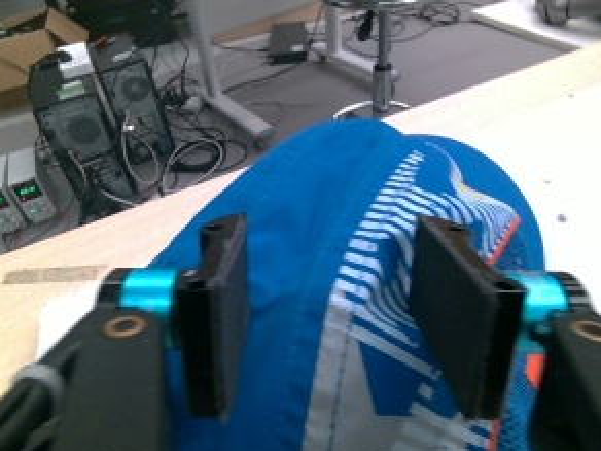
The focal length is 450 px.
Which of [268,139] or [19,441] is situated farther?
[268,139]

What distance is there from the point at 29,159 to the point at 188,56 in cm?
116.7

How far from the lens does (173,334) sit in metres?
0.084

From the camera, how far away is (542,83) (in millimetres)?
393

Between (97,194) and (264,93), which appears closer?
(97,194)

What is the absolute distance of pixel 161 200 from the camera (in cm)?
32.2

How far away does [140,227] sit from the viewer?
30.1 centimetres

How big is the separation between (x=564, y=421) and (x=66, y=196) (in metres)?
1.578

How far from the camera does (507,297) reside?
0.079 metres

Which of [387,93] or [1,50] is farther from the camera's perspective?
[1,50]

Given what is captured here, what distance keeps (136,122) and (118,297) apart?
58.46 inches

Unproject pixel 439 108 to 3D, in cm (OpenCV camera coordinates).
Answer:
(11.7, -9.9, 37.8)

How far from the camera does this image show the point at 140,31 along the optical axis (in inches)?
93.28

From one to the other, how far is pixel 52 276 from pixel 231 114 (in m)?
1.382

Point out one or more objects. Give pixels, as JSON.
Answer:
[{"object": "cap", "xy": [367, 293]}]

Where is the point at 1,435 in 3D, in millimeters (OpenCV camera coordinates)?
(-41, 29, 59)

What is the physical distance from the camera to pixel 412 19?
7.632 feet

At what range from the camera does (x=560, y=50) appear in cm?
189.0
